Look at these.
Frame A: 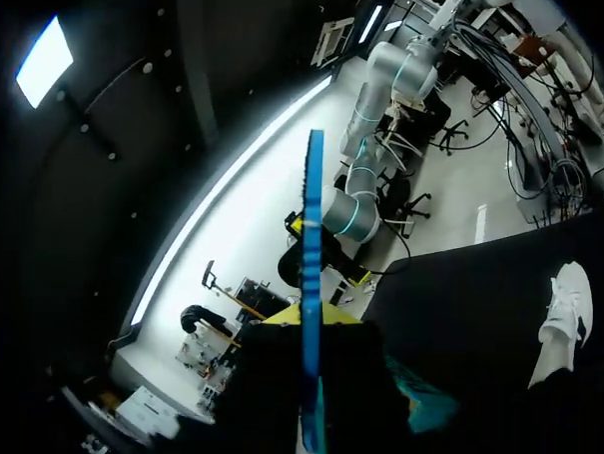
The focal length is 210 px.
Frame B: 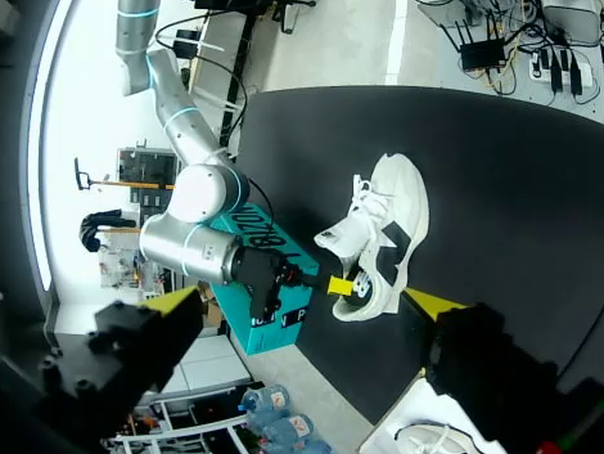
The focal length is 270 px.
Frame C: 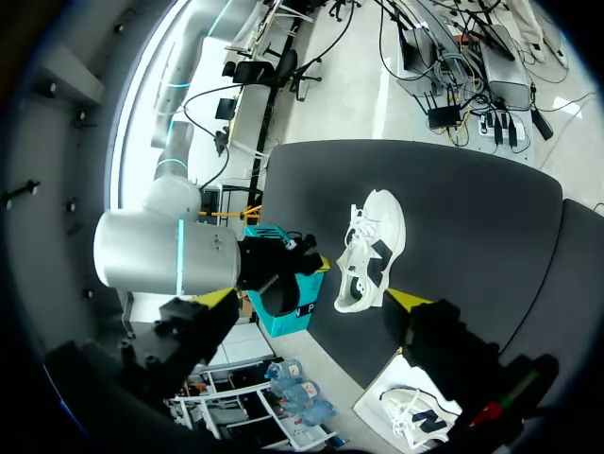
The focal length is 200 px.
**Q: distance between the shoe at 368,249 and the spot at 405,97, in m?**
I get 1.32 m.

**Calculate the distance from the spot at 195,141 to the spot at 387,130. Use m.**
Approximately 2.69 m.

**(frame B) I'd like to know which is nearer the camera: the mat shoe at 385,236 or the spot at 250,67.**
The mat shoe at 385,236 is closer to the camera.

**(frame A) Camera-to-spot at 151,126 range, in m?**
The spot at 151,126 sits about 1.94 m away.

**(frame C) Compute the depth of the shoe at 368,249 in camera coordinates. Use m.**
It's 0.39 m away.

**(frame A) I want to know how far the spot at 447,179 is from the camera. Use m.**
2.06 m from the camera.

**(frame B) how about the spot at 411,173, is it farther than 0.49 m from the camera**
no

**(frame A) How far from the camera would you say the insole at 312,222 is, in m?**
Its depth is about 0.08 m.

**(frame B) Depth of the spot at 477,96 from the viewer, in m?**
0.32 m, roughly.

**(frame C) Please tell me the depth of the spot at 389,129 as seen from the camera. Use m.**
The camera is 1.24 m from the spot at 389,129.

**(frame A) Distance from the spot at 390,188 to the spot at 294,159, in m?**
Best guess: 1.66 m.

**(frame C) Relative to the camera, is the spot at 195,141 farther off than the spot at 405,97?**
yes

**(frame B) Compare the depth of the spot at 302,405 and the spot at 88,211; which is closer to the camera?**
That's the spot at 302,405.

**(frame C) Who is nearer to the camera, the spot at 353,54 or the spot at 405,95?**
Going with the spot at 405,95.

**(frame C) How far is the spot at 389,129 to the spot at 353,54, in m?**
They're about 1.10 m apart.

